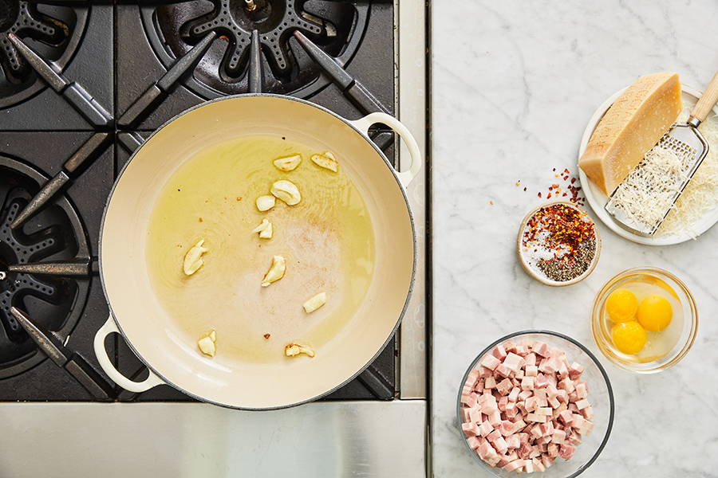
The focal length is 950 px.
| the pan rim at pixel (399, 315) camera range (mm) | 936 |
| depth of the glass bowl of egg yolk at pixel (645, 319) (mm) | 965 |
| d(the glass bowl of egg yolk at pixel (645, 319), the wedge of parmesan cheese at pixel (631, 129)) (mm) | 195 |
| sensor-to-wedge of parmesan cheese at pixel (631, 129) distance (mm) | 932 |
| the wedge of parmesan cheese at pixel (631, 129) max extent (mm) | 136 |
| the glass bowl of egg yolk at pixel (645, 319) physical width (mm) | 108 |
